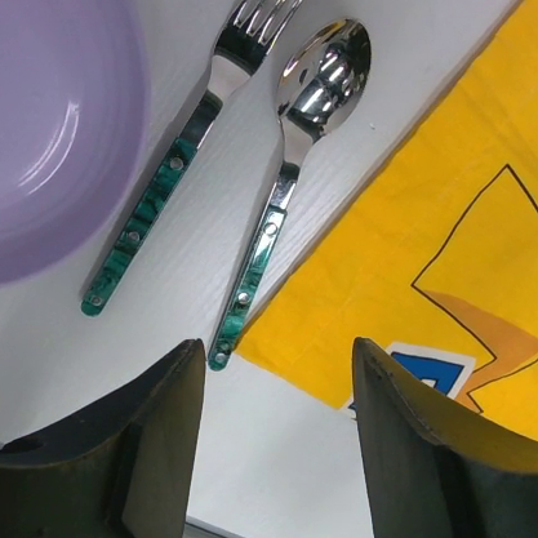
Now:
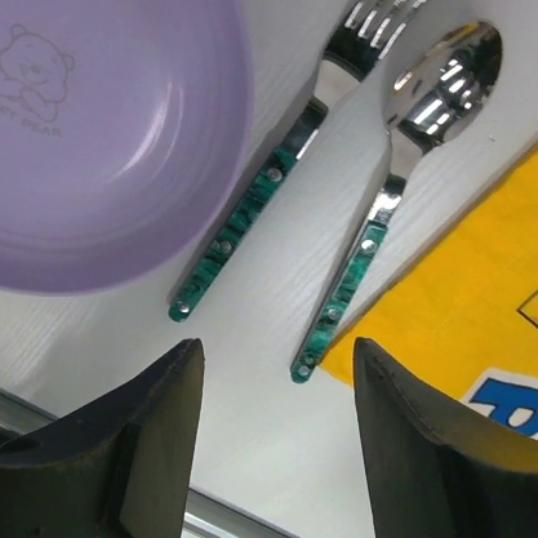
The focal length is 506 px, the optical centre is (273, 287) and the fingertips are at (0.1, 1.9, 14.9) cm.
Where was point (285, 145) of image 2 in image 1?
[185, 135]
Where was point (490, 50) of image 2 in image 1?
[360, 41]
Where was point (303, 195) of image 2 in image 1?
[205, 184]
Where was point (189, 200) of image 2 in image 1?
[94, 191]
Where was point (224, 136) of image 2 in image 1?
[124, 129]
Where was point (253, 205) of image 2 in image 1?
[158, 195]
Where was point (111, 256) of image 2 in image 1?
[18, 250]
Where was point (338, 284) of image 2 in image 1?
[246, 269]
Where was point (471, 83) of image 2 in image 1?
[347, 72]
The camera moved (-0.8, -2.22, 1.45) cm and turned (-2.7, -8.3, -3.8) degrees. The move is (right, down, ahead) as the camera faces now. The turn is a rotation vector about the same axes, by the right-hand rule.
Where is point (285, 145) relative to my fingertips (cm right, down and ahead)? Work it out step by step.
In image 1: (185, 135)
Lens distortion: small
Without the rotation = (185, 135) rotated by (2.7, 8.3, 3.8) degrees = (269, 108)
Disparity in y = 108 − 145 = -37 px
Pixels from centre = 108 − 287 = -179 px
Depth = (focal length × move down − pixels from centre × move ahead) ÷ disparity = (506 × (-2.22) − (-179) × 1.45) ÷ (-37) = (-1123.32 − (-259.55)) ÷ (-37) = -863.77 ÷ (-37) = 23.3 cm
Right of the camera = (x − centre x) × depth ÷ focal length = (285 − 273) × 23.3 ÷ 506 = 0.6 cm
Down from the camera = (y − centre y) × depth ÷ focal length = (145 − 287) × 23.3 ÷ 506 = -6.5 cm
From the fingertips = (right, down, depth) − fingertips = (0.6, -6.5, 23.3) − (0.1, 1.9, 14.9) = (0.5, -8.4, 8.4) cm
If I closed now, would that point be between the fingertips? no
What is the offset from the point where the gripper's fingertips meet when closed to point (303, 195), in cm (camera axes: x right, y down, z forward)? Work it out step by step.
In image 1: (205, 184)
Lens distortion: small
Without the rotation = (205, 184) rotated by (2.7, 8.3, 3.8) degrees = (286, 158)
Disparity in y = 158 − 195 = -37 px
Pixels from centre = 158 − 287 = -129 px
Depth = (focal length × move down − pixels from centre × move ahead) ÷ disparity = (506 × (-2.22) − (-129) × 1.45) ÷ (-37) = (-1123.32 − (-187.05)) ÷ (-37) = -936.27 ÷ (-37) = 25.3 cm
Right of the camera = (x − centre x) × depth ÷ focal length = (303 − 273) × 25.3 ÷ 506 = 1.5 cm
Down from the camera = (y − centre y) × depth ÷ focal length = (195 − 287) × 25.3 ÷ 506 = -4.6 cm
From the fingertips = (right, down, depth) − fingertips = (1.5, -4.6, 25.3) − (0.1, 1.9, 14.9) = (1.4, -6.5, 10.4) cm
If I closed now, would that point be between the fingertips? no
